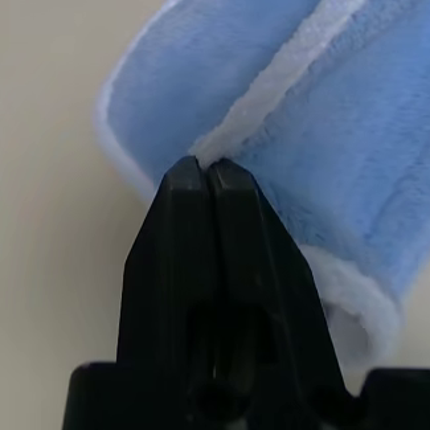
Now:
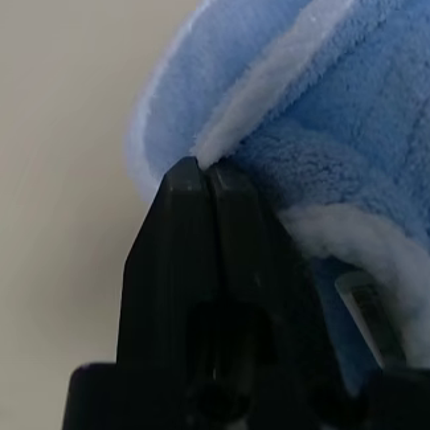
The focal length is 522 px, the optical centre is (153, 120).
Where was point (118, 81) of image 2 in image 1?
[88, 59]
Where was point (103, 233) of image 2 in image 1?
[79, 166]
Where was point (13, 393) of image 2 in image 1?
[10, 287]
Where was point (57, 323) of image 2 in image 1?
[44, 233]
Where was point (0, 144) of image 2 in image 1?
out of view
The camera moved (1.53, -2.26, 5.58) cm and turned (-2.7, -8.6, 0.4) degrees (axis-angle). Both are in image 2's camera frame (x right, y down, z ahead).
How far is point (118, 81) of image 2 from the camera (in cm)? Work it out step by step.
Same point in image 1: (88, 59)
Lens distortion: small
With the camera's turn undone = (88, 59) rotated by (2.7, 8.6, -0.4) degrees = (166, 35)
Parallax in x = 166 - 118 = 48 px
Pixels from centre = 166 - 153 = 13 px
Depth = (focal length × move right - pixels from centre × move ahead) / parallax = (522 × 1.53 - 13 × 5.58) / 48 = (798.66 - 72.54) / 48 = 726.12 / 48 = 15.1 cm
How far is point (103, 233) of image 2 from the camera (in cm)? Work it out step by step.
Same point in image 1: (79, 166)
Lens distortion: small
With the camera's turn undone = (79, 166) rotated by (2.7, 8.6, -0.4) degrees = (158, 141)
Parallax in y = 141 - 233 = -92 px
Pixels from centre = 141 - 120 = 21 px
Depth = (focal length × move down - pixels from centre × move ahead) / parallax = (522 × (-2.26) - 21 × 5.58) / (-92) = (-1179.72 - 117.18) / (-92) = -1296.9 / (-92) = 14.1 cm
